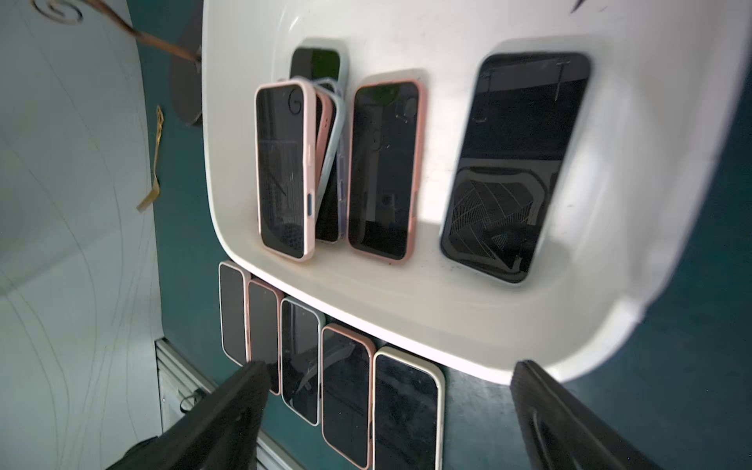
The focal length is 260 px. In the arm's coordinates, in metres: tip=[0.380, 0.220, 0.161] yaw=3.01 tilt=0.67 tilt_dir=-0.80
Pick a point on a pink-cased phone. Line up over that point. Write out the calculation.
Pink-cased phone: pixel (384, 168)
Where the gripper would land: (475, 288)
Gap right in the image ≈ -0.083 m
Gap up in the image ≈ 0.094 m
Image right, in the arm's axes = (cos(yaw), sin(yaw)) = (cos(3.01), sin(3.01)) = (-0.991, 0.131)
Image up, in the arm's axes = (-sin(yaw), cos(yaw)) = (-0.131, -0.991)
Move = gap right · image right + gap up · image up = -0.083 · (-0.991, 0.131) + 0.094 · (-0.131, -0.991) = (0.070, -0.104) m
Goal = tip + move = (0.380, 0.220) + (0.070, -0.104) = (0.450, 0.116) m
Distance to move = √(0.070² + (-0.104)²) = 0.125 m
Lined up to begin with (within 0.02 m)? 0.125 ≥ 0.02, so no
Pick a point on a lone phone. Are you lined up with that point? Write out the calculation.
Lone phone: pixel (516, 166)
Where the gripper would land: (475, 288)
Gap right in the image ≈ 0.027 m
Gap up in the image ≈ 0.088 m
Image right, in the arm's axes = (cos(yaw), sin(yaw)) = (cos(3.01), sin(3.01)) = (-0.991, 0.131)
Image up, in the arm's axes = (-sin(yaw), cos(yaw)) = (-0.131, -0.991)
Move = gap right · image right + gap up · image up = 0.027 · (-0.991, 0.131) + 0.088 · (-0.131, -0.991) = (-0.038, -0.084) m
Goal = tip + move = (0.380, 0.220) + (-0.038, -0.084) = (0.342, 0.136) m
Distance to move = √((-0.038)² + (-0.084)²) = 0.092 m
Lined up (within 0.02 m)? 0.092 ≥ 0.02, so no
